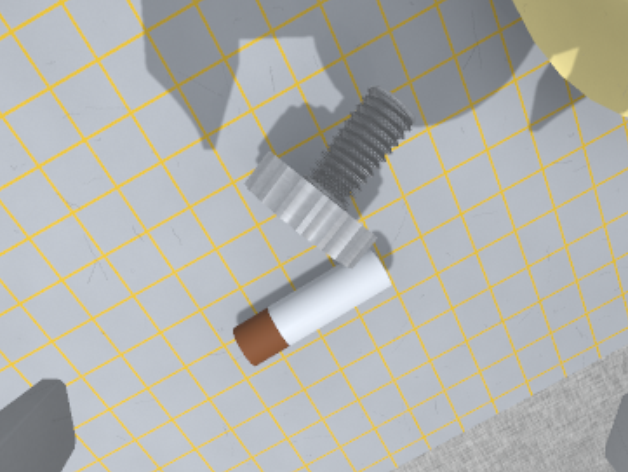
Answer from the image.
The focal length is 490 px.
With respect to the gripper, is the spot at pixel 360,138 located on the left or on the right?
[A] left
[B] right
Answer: B
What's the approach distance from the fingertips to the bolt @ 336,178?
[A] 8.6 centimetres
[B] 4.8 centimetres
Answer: A
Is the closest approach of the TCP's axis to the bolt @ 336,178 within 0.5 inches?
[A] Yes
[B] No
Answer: B
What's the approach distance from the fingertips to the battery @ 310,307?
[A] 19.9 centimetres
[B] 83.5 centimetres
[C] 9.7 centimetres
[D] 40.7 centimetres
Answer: C
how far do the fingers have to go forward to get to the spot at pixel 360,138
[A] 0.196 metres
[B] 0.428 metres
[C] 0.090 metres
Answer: C
